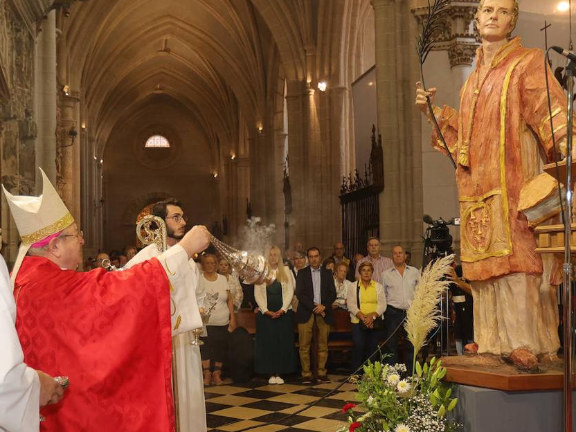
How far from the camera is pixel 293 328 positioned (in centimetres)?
927

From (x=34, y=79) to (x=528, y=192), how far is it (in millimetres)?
8332

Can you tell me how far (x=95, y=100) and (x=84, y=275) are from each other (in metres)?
30.9

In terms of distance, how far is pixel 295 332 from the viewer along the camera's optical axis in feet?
31.9

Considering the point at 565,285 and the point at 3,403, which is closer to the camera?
the point at 3,403

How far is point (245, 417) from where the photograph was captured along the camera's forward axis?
22.8 ft

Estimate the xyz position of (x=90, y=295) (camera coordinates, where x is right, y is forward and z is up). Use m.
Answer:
(-0.82, 2.94, -0.33)

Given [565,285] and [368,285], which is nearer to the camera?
[565,285]

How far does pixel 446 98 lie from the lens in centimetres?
1099

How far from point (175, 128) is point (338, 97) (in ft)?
79.3

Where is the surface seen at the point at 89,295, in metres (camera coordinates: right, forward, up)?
(-0.82, 2.94, -0.33)

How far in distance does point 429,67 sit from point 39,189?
6158mm

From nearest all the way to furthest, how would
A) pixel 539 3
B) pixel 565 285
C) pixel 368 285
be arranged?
pixel 565 285 < pixel 368 285 < pixel 539 3

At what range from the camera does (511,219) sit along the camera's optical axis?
3638 millimetres

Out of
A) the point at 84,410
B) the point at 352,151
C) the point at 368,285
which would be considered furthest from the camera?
the point at 352,151

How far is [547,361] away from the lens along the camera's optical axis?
141 inches

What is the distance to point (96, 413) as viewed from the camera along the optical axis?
2.93 meters

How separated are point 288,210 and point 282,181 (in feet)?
12.7

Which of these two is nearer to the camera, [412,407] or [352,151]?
[412,407]

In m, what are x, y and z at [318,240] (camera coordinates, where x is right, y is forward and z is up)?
(0.82, 19.27, -0.66)

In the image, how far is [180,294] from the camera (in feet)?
10.7

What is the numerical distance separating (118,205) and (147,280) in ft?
127

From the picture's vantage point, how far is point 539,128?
361 centimetres
